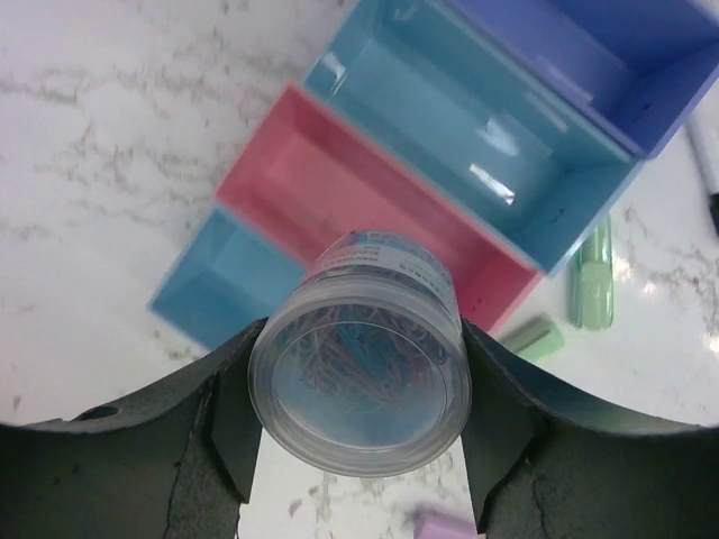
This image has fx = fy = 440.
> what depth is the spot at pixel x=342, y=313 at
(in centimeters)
10.8 centimeters.
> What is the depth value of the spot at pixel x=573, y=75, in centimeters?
28.3 centimeters.
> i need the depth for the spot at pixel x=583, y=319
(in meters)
0.303 meters.
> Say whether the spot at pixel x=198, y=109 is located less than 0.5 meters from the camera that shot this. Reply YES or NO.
YES.
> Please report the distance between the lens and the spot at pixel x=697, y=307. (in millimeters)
310 millimeters.
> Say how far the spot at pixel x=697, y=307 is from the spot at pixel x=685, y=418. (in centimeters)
8.5 centimeters.
